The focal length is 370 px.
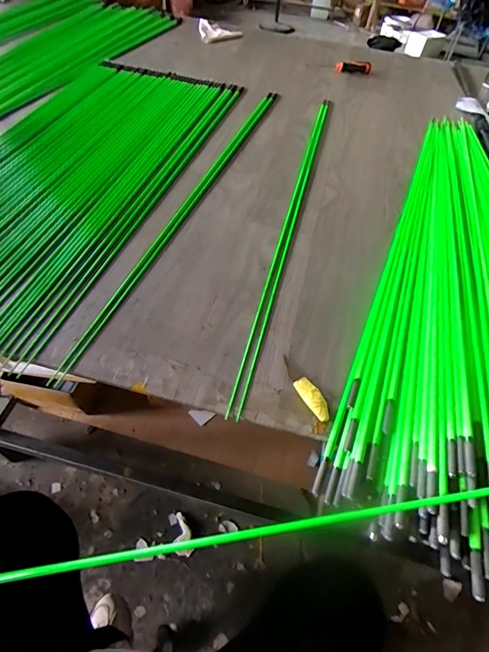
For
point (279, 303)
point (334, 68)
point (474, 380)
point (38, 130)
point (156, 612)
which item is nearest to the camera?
point (474, 380)

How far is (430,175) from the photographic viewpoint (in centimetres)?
78.5

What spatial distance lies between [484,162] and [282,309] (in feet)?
2.120

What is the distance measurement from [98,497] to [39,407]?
32.9 centimetres

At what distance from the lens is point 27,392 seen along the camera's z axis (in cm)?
112.4

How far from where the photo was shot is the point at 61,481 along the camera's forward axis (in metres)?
1.140

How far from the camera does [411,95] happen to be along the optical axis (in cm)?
109.2

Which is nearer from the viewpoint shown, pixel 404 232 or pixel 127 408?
pixel 404 232

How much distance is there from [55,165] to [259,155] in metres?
0.430

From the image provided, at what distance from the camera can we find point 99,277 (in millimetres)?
562

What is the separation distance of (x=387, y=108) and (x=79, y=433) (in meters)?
1.368

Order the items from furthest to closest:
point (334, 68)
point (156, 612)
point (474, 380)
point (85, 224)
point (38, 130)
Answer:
point (334, 68) > point (156, 612) > point (38, 130) > point (85, 224) > point (474, 380)

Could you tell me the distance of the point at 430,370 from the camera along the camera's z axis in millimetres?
457

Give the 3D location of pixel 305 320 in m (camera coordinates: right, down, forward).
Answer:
(0.089, -0.008, 0.533)

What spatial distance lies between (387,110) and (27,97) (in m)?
0.985

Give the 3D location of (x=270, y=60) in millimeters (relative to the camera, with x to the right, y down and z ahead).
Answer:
(86, -865, 1203)

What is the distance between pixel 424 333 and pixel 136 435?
3.043ft

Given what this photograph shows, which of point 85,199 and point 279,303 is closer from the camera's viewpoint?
point 279,303

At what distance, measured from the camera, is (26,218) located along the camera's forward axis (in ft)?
2.032

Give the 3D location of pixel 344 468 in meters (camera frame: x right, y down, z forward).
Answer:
(0.106, 0.151, 0.392)

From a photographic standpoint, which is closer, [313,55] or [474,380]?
[474,380]

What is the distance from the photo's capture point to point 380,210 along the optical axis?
71.1 cm

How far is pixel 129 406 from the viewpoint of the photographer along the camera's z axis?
110.8 cm
